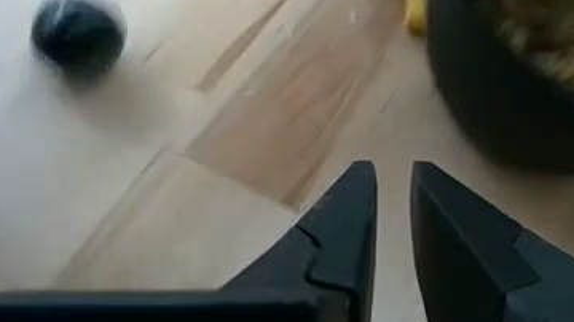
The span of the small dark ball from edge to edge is 28mm.
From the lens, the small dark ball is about 151mm away.
